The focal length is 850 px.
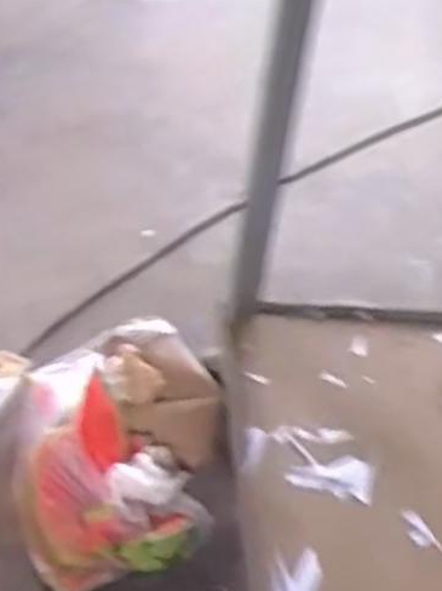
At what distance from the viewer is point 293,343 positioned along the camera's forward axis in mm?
1017

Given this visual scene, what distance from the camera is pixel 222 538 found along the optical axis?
1048mm

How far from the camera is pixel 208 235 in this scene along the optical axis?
5.017 feet

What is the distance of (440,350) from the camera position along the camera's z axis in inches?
42.04

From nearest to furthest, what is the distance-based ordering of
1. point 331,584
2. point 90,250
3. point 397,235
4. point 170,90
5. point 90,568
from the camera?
point 331,584 < point 90,568 < point 90,250 < point 397,235 < point 170,90

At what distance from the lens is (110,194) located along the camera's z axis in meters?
1.582

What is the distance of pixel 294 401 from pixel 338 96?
41.97 inches

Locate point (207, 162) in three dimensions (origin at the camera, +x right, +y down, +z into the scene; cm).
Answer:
(-2.7, -27.4, 174.4)

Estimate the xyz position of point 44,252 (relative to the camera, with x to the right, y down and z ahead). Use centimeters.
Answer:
(-29.3, -7.0, 139.3)

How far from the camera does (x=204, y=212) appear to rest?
1.579m

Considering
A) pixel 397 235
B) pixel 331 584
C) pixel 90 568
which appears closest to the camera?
pixel 331 584

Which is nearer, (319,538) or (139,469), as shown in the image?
(319,538)

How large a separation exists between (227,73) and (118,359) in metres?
1.126

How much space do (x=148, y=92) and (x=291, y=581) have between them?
135.5cm

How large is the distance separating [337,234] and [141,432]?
2.140ft

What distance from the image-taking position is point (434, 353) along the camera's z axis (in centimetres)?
106.2

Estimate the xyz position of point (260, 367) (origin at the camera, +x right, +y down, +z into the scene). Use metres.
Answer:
(0.043, 0.078, 0.987)

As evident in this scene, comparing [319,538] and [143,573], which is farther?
[143,573]

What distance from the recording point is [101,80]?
193.4cm

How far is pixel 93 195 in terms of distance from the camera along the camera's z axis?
1.554m

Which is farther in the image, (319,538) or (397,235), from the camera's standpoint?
(397,235)

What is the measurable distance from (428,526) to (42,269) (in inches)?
28.92

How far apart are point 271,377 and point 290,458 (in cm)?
10.6
